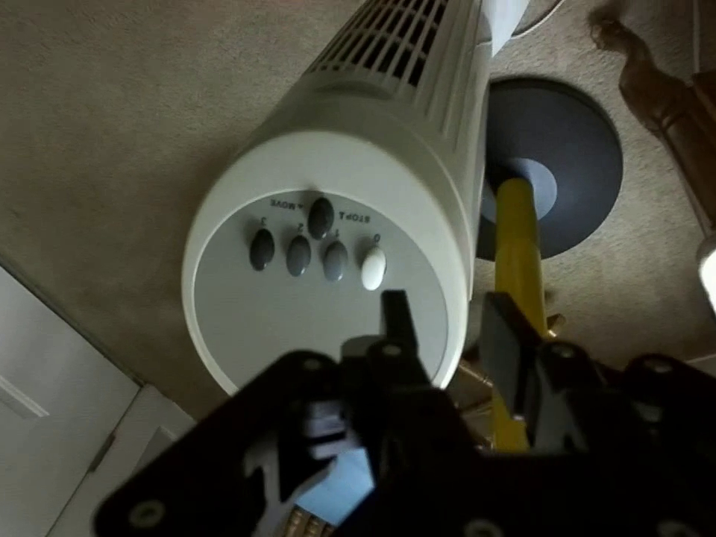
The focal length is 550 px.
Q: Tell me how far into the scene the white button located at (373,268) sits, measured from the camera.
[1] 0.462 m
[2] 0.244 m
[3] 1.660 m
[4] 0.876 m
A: 2
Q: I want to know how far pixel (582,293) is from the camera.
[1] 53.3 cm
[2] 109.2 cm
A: 2
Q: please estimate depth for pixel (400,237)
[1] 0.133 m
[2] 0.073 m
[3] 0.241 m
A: 3
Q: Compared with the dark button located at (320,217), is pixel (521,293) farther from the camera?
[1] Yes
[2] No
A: 1
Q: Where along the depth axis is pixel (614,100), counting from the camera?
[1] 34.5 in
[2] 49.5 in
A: 1
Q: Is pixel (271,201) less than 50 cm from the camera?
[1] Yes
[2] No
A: 1
